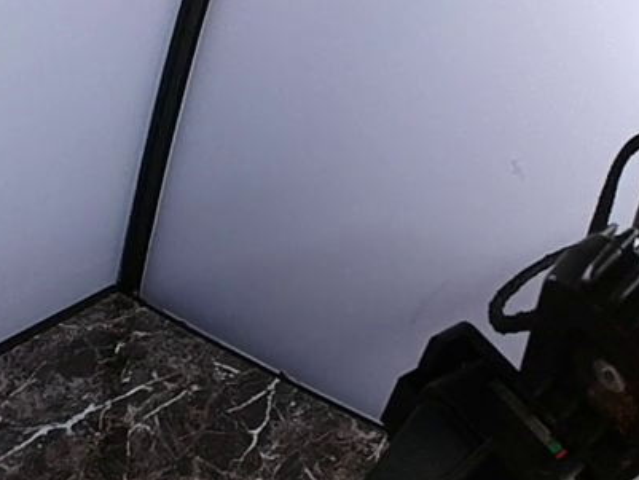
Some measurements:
What depth would a depth sensor at the camera report for the spot at pixel (x=96, y=27)? 23.9 inches
Let me know the depth of the spot at pixel (x=166, y=322). 31.6 inches
What distance separates the spot at pixel (x=104, y=244) from the camera? 32.0 inches
How far from the camera would you say the spot at pixel (x=623, y=432) is? 3.3 inches
The spot at pixel (x=286, y=404) closer than the spot at pixel (x=220, y=294)? Yes
How far does the camera sit from the spot at pixel (x=410, y=2)? 25.8 inches
